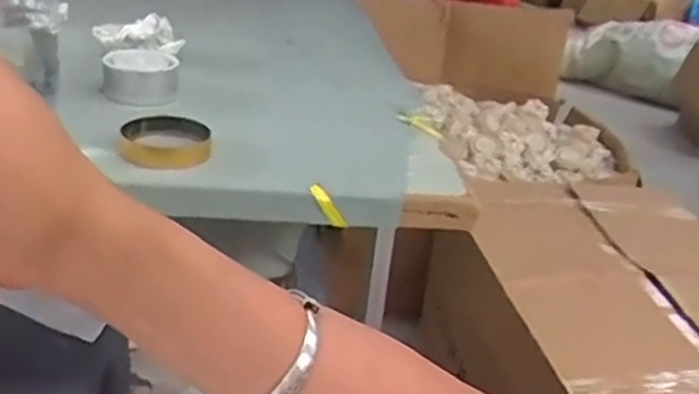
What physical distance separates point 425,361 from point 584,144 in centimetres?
165.8

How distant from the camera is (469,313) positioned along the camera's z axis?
44.45 inches

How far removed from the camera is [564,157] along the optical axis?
5.831 feet

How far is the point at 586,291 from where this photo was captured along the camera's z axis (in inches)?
43.59

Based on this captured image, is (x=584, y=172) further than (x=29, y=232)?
Yes

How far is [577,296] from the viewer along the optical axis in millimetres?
1105

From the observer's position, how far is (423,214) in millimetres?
559

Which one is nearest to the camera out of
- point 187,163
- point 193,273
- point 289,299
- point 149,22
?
point 193,273

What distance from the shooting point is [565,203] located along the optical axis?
139.3cm

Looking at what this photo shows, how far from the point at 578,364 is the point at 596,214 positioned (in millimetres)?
407

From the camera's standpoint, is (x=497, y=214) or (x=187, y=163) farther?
(x=497, y=214)

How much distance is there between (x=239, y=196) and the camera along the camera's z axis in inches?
21.09

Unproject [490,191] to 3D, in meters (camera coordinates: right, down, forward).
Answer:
(0.269, -0.011, 1.371)

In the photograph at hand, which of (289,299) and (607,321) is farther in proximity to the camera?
(607,321)

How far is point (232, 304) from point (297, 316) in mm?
35

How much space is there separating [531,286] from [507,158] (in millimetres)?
571

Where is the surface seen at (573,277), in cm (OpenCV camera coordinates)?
(34.8, 12.4, 111.4)

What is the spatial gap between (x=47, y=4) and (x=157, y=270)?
1.164ft

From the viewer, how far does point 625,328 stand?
42.78 inches

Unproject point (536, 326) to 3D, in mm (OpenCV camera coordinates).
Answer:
(290, 200, 1110)

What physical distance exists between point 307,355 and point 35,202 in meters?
0.134

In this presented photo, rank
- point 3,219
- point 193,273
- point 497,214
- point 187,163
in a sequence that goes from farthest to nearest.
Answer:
1. point 497,214
2. point 187,163
3. point 193,273
4. point 3,219

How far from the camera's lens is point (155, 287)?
0.847 feet
